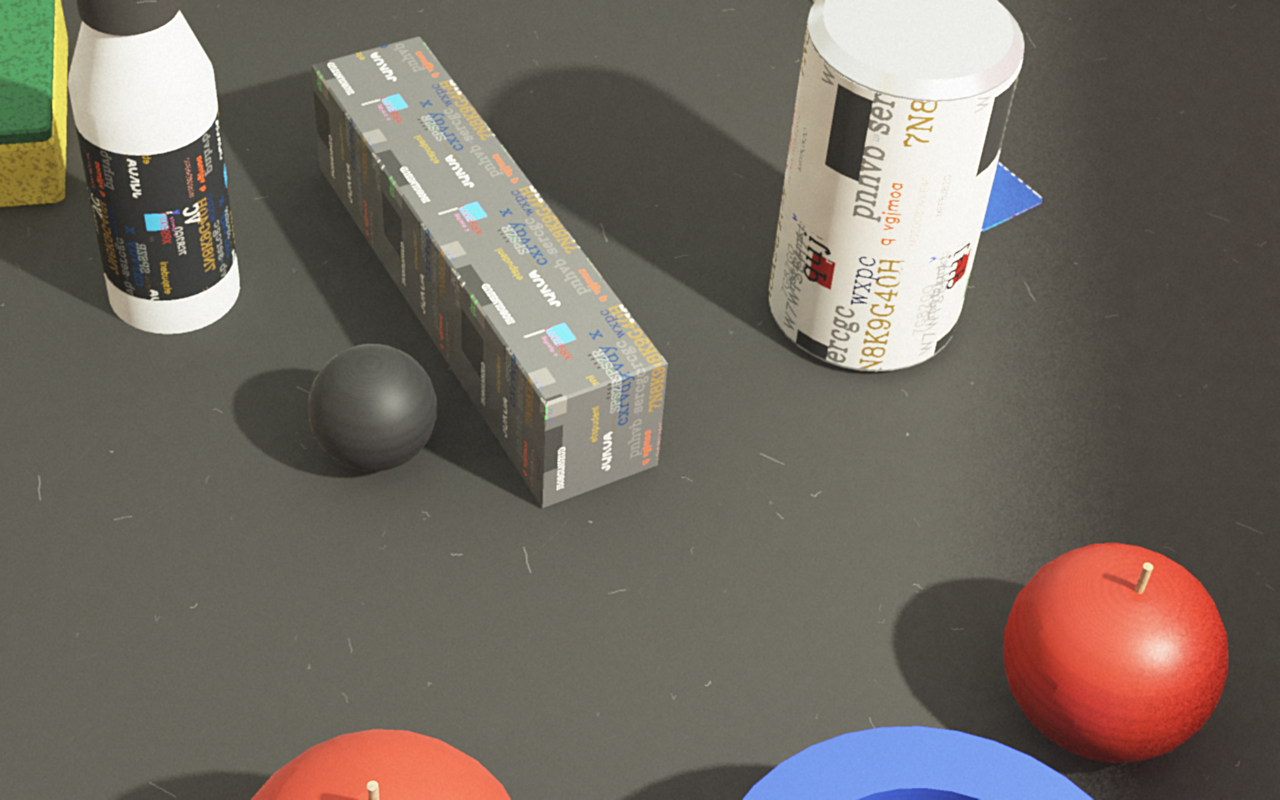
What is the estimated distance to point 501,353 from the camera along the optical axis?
592mm

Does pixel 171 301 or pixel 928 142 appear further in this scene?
pixel 171 301

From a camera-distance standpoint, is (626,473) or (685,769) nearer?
(685,769)

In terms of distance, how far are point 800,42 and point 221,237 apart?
26.6cm

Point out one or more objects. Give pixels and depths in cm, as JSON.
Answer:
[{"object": "ball", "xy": [372, 407], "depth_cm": 58.4}, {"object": "box", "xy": [490, 272], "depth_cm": 60.9}]

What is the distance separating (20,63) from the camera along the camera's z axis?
2.259ft

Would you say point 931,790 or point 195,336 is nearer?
point 931,790

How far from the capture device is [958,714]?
0.561 metres

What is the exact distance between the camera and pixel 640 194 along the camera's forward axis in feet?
2.337

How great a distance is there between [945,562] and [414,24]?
1.066 feet

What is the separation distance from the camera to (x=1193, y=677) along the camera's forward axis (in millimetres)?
518

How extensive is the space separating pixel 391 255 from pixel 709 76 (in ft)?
0.556

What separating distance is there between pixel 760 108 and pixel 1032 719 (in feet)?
0.983

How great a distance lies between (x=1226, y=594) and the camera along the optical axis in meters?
0.598

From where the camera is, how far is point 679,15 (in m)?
0.791

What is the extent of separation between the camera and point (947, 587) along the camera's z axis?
593mm

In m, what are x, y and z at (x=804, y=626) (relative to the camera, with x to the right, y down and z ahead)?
(0.049, 0.068, 0.580)

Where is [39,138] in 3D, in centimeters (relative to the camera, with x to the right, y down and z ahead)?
(-20.7, -9.0, 66.7)
